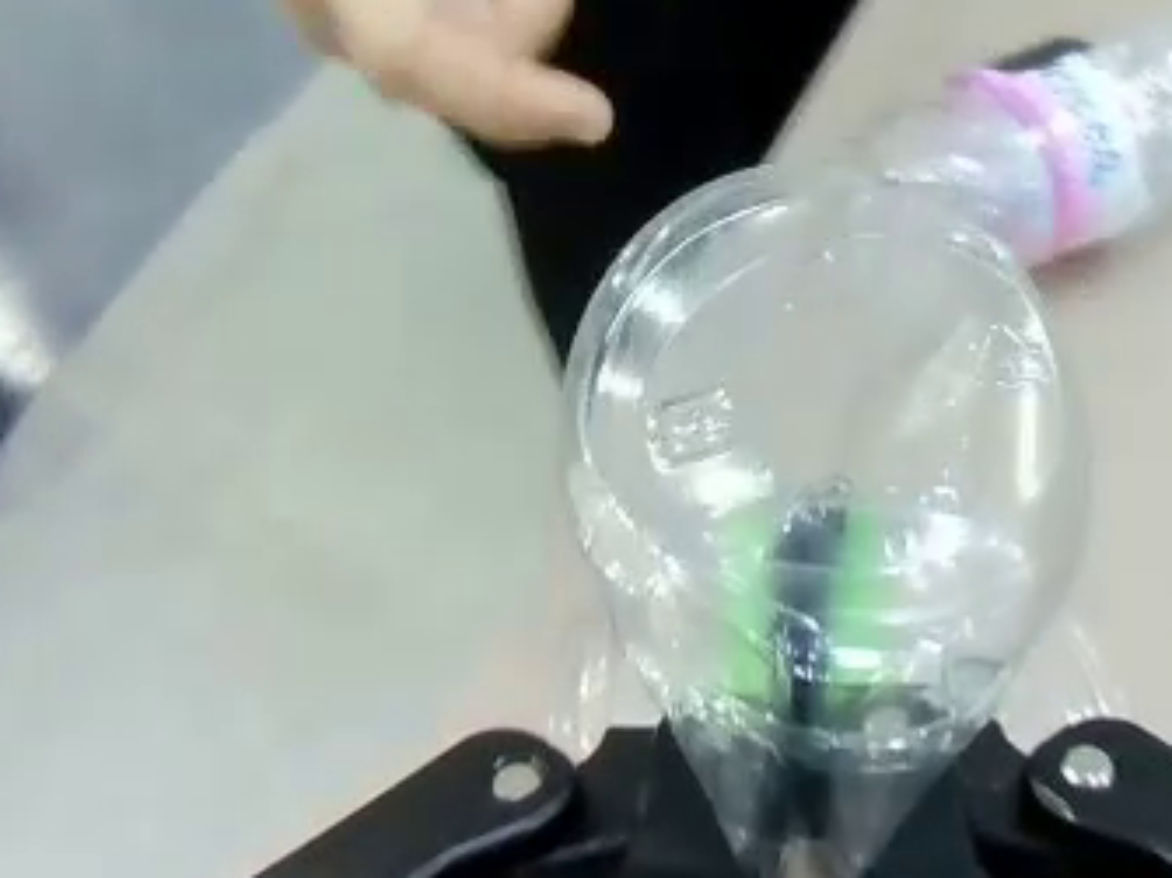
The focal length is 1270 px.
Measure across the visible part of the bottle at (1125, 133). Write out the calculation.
Actual size ≈ 5.0 cm
Opposite edges: (1094, 48), (1157, 219)
Size in pixels = √((1157 − 1094)² + (219 − 48)²) = 182 px
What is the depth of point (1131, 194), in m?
0.325
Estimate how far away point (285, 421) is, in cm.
143.1
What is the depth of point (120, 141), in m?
1.796
